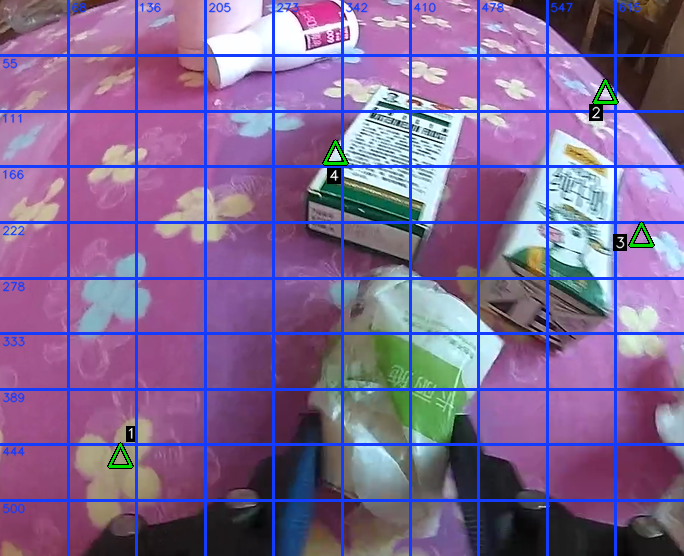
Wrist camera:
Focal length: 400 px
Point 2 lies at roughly 0.359 m from the camera.
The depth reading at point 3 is 0.208 m.
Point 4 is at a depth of 0.168 m.
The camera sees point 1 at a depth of 0.115 m.
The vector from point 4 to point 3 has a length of 0.205 m.
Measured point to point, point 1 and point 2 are 0.545 m apart.
